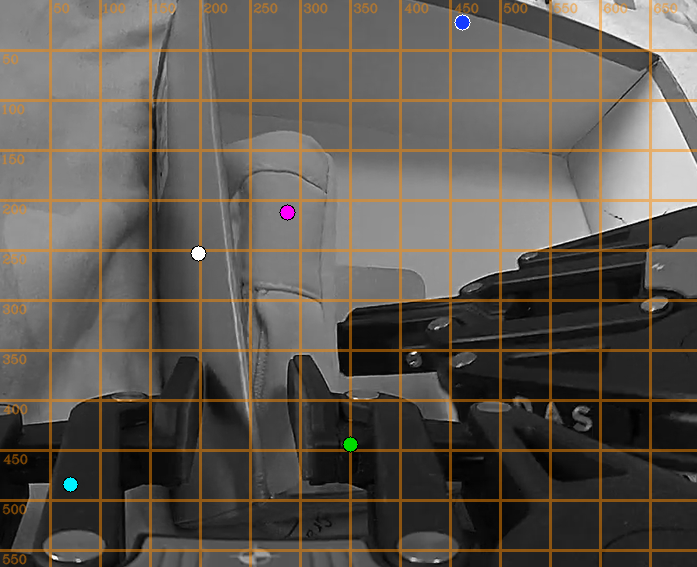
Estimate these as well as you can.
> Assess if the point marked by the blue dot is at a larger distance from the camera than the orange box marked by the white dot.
Yes
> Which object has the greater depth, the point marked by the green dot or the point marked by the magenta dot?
The point marked by the magenta dot
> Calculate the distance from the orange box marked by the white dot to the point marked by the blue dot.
Approx. 20.0 cm
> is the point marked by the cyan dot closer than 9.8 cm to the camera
Yes
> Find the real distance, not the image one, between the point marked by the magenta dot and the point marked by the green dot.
Approx. 10.1 cm
